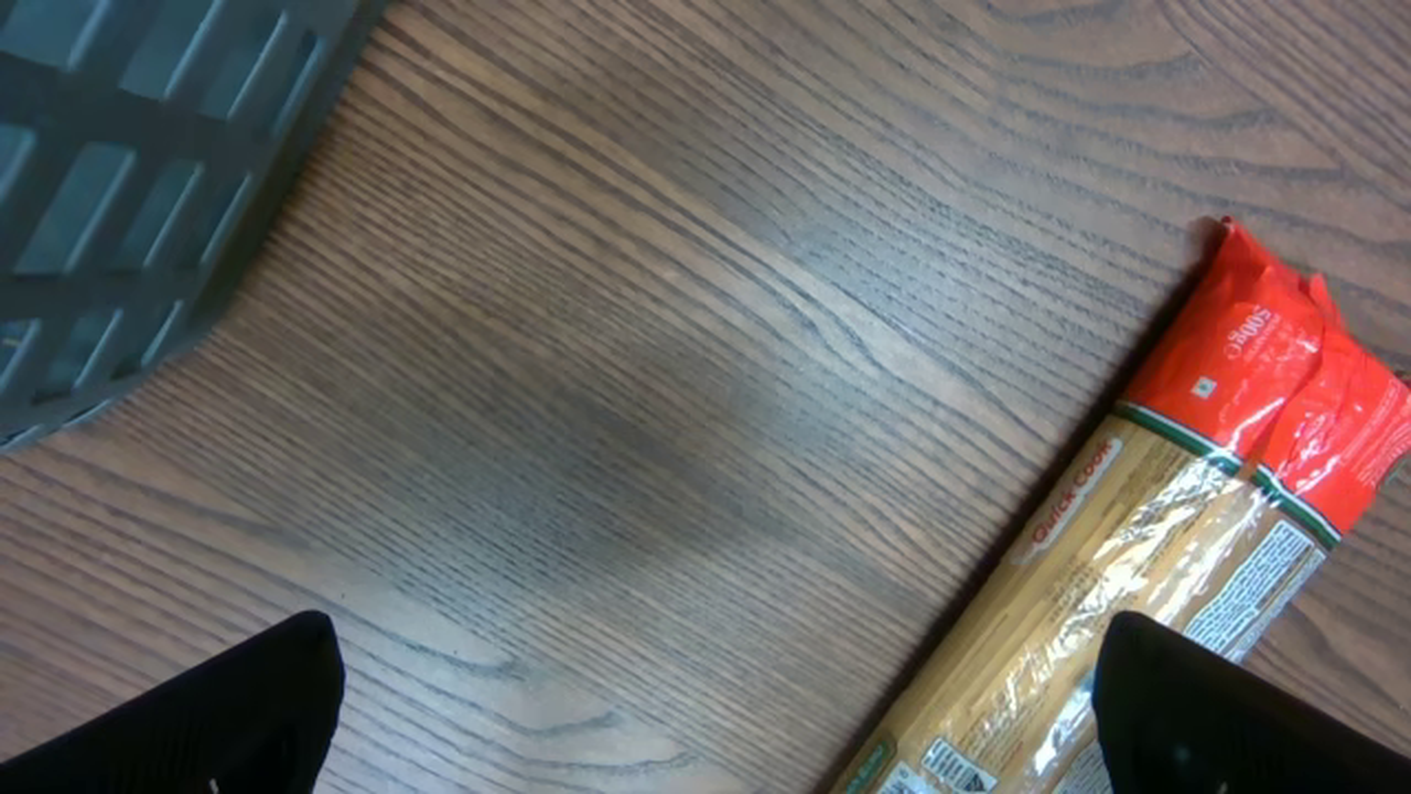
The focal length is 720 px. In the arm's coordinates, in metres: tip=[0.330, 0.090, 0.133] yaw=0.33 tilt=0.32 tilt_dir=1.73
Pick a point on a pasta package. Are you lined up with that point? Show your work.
Pasta package: at (1222, 477)
Going straight down, the gripper lands at: (682, 443)
Offset right in the image ≈ 0.165 m
Offset up in the image ≈ -0.006 m
Image right, in the arm's axes = (cos(yaw), sin(yaw)) = (cos(0.33), sin(0.33)) = (0.946, 0.324)
Image up, in the arm's axes = (-sin(yaw), cos(yaw)) = (-0.324, 0.946)
Move = offset right · image right + offset up · image up = 0.165 · (0.946, 0.324) + (-0.006) · (-0.324, 0.946) = (0.158, 0.048) m
New position = tip + move = (0.330, 0.090) + (0.158, 0.048) = (0.488, 0.138) m
Length of the move = √(0.158² + 0.048²) = 0.165 m
Lined up (within 0.02 m)? 0.165 ≥ 0.02, so no
